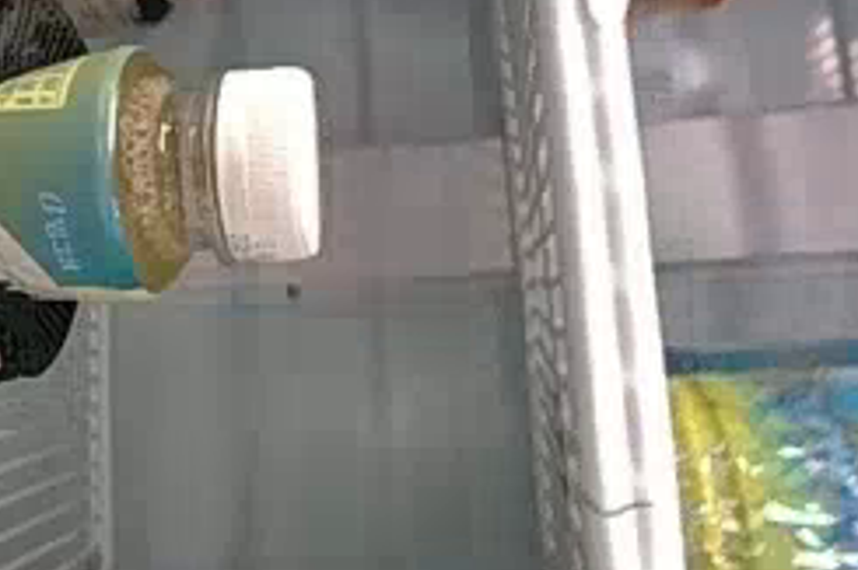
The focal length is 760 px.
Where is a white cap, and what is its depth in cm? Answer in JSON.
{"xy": [267, 99], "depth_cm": 14.5}
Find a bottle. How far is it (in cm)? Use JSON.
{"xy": [61, 183], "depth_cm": 14.0}
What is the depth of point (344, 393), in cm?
48.4
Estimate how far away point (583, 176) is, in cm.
13.7
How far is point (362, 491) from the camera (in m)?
0.47
